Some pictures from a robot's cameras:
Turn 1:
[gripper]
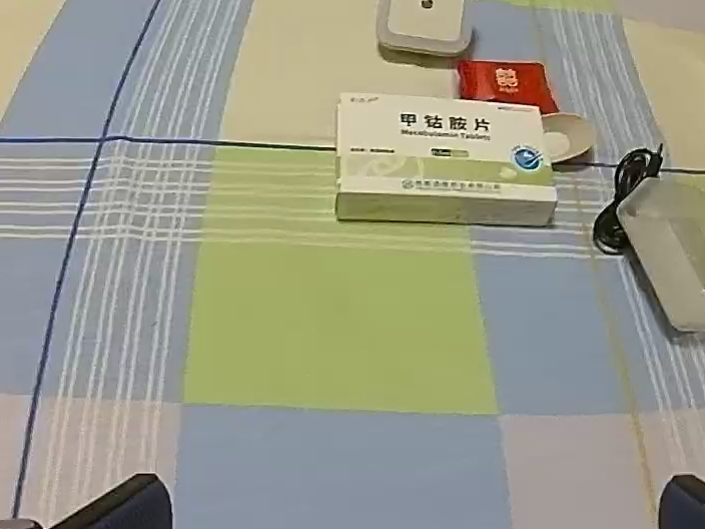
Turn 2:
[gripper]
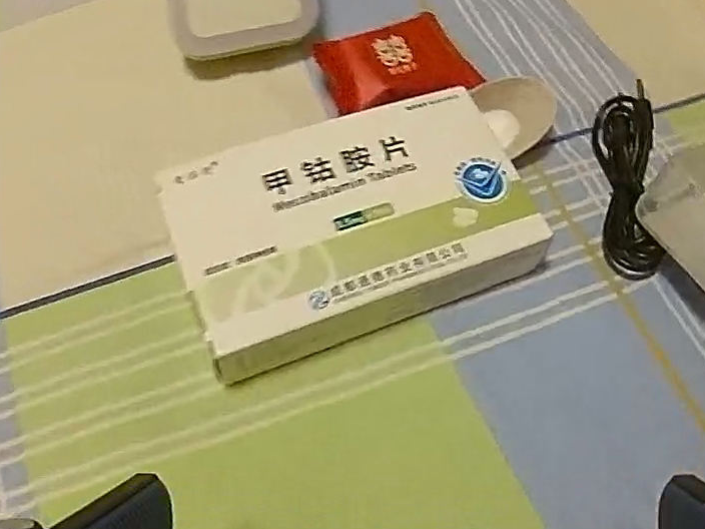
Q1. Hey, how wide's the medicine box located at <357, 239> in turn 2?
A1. About 7.5 cm.

